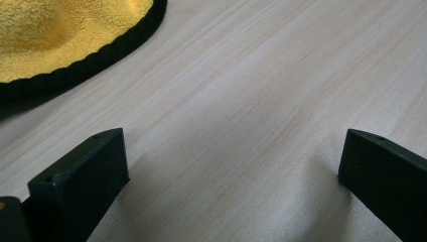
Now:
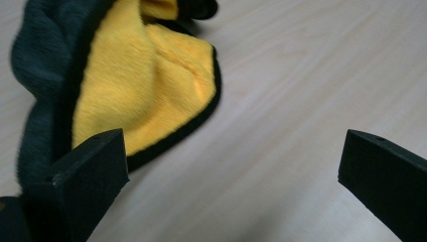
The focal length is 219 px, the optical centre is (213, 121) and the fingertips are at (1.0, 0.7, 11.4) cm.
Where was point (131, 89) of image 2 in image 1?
out of view
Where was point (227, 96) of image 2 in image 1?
[171, 14]
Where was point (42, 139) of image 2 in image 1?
out of view
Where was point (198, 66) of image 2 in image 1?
out of view
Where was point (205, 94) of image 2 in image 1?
[140, 6]
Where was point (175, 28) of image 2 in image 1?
out of view
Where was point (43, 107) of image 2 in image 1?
out of view
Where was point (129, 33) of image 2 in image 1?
out of view
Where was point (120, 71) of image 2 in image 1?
out of view
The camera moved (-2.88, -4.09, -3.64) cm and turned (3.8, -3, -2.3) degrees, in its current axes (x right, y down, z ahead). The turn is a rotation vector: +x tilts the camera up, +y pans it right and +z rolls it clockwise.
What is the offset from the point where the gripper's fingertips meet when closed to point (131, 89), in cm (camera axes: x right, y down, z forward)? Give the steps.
In image 1: out of view, so can't triangulate
Depth ≈ 14.4 cm
Right of the camera = (x - centre x) * depth / focal length = (131 - 213) * 14.4 / 219 = -5.4 cm
Down from the camera = (y - centre y) * depth / focal length = (89 - 121) * 14.4 / 219 = -2.1 cm
From the fingertips = (right, down, depth) - fingertips = (-5.4, -2.1, 14.4) - (1.0, 0.7, 11.4) = (-6.4, -2.8, 3.0) cm
Between the fingers? no
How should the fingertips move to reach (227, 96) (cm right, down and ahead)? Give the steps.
In image 1: (171, 14)
Lens distortion: small
Corrected for the turn = (171, 14) rotated by (-3.8, 3, 2.3) degrees = (188, 31)
Parallax in y = 31 - 96 = -65 px
Pixels from centre = 31 - 121 = -90 px
Depth = (focal length * move down - pixels from centre * move ahead) / parallax = (219 * (-4.09) - (-90) * (-3.64)) / (-65) = (-895.71 - 327.6) / (-65) = -1223.31 / (-65) = 18.8 cm
Right of the camera = (x - centre x) * depth / focal length = (227 - 213) * 18.8 / 219 = 1.2 cm
Down from the camera = (y - centre y) * depth / focal length = (96 - 121) * 18.8 / 219 = -2.1 cm
From the fingertips = (right, down, depth) - fingertips = (1.2, -2.1, 18.8) - (1.0, 0.7, 11.4) = (0.2, -2.8, 7.4) cm
Between the fingers? no
